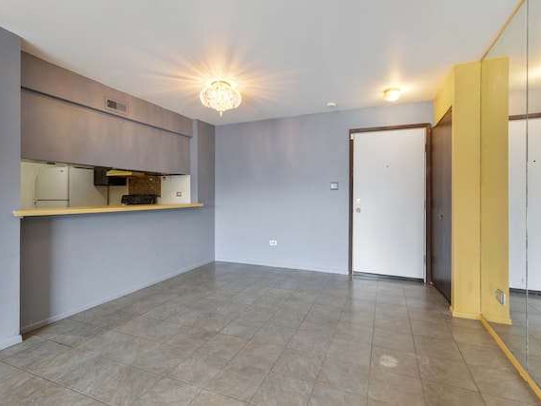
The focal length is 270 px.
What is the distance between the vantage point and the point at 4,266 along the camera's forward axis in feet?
6.95

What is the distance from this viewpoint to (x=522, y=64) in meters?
2.01

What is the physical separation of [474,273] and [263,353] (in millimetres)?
2188

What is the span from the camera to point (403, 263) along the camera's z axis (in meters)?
3.93

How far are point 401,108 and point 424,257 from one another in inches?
84.9

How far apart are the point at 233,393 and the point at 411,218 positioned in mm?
3288

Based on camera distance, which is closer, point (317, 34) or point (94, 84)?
point (317, 34)

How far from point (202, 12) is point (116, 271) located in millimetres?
2926

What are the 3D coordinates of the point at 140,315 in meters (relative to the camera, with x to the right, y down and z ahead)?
(-1.35, 1.16, 2.77)

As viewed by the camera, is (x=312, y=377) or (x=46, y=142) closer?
(x=312, y=377)

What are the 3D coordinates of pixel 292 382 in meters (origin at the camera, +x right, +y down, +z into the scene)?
(0.14, 1.18, 1.76)

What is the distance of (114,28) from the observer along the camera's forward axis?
6.86ft

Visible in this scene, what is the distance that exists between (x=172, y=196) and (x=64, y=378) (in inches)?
125

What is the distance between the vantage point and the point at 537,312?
1884 millimetres

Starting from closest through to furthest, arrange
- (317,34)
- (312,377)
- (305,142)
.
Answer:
1. (312,377)
2. (317,34)
3. (305,142)

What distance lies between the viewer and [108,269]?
317 cm

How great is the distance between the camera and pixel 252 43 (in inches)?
90.6

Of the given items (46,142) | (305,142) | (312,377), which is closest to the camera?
(312,377)

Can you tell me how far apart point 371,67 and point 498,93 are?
3.70ft

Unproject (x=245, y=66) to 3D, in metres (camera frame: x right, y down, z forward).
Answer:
(-0.25, -1.37, 2.69)

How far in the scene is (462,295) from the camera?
270cm

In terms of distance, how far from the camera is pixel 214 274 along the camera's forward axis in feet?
13.9
